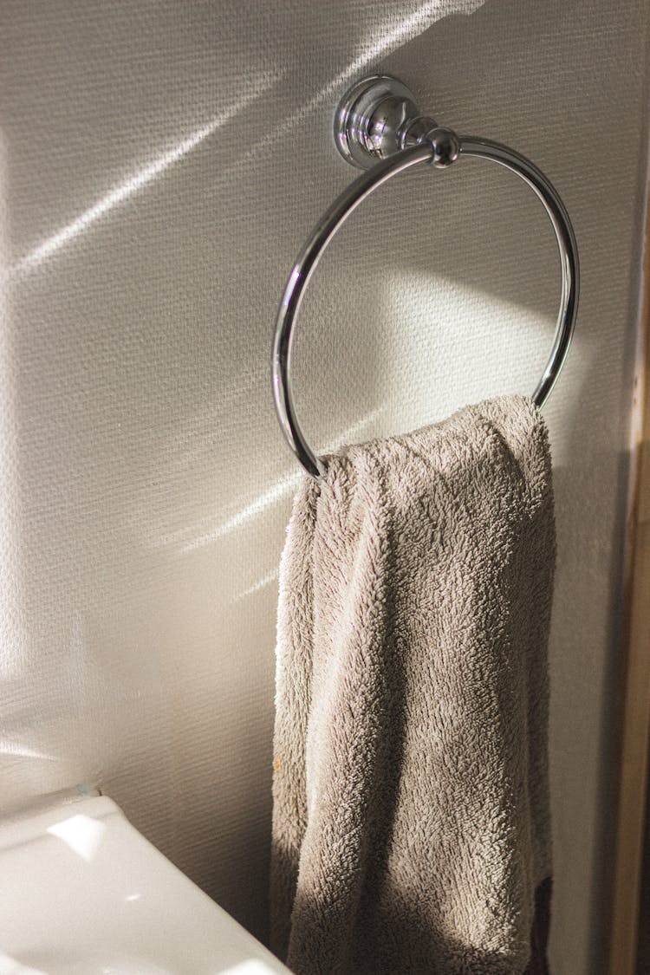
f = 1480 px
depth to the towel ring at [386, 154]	0.648 metres
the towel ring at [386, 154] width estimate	0.155 metres
